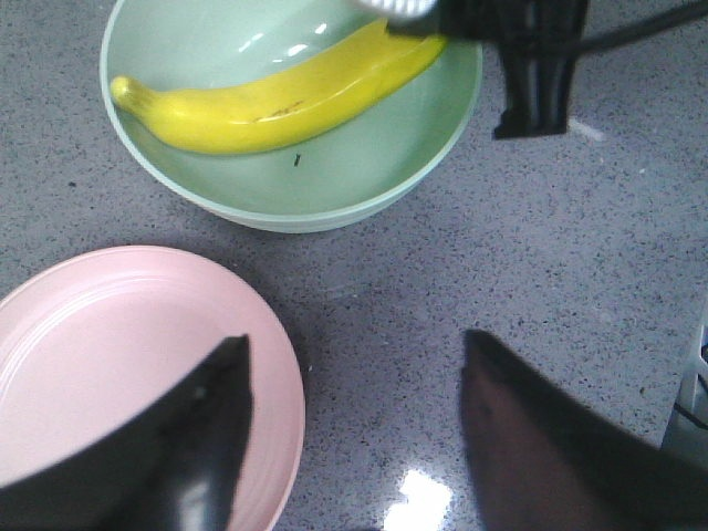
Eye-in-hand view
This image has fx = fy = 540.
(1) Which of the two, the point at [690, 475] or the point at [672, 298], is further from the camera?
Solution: point at [672, 298]
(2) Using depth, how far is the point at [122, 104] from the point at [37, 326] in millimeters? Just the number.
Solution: 140
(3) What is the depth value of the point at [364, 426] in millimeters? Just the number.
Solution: 322
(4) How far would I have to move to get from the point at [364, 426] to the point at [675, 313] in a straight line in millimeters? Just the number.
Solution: 211
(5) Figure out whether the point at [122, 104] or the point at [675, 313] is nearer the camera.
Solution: point at [122, 104]
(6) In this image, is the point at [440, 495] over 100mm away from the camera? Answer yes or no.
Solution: Yes
